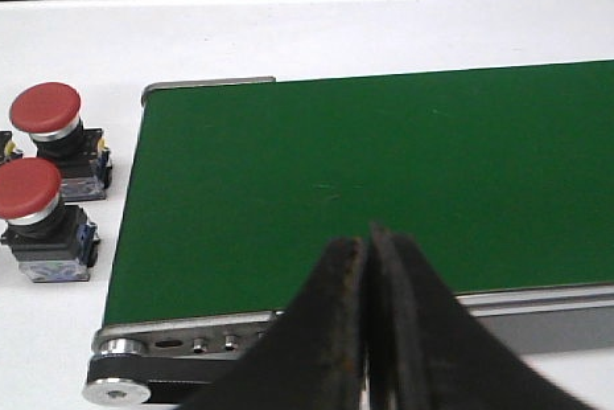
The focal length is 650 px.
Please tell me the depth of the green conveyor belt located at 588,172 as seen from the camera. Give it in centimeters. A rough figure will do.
34 centimeters
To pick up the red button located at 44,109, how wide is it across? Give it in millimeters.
37 millimeters
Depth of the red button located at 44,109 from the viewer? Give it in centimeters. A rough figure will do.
37 centimeters
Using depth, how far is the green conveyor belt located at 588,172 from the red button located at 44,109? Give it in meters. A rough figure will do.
0.30 meters
